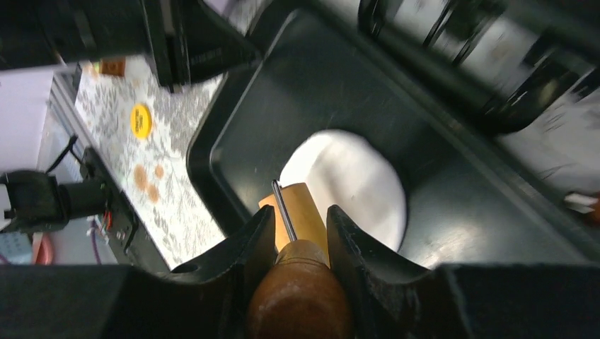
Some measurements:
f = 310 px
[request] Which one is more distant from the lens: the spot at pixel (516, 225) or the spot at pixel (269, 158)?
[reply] spot at pixel (269, 158)
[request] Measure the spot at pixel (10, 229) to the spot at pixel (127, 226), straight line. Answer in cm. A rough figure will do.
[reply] 14
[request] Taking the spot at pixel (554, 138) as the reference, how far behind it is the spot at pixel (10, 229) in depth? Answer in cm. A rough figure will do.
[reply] 22
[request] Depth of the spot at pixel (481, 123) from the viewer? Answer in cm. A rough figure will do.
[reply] 19
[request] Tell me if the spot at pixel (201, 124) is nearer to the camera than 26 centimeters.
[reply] no
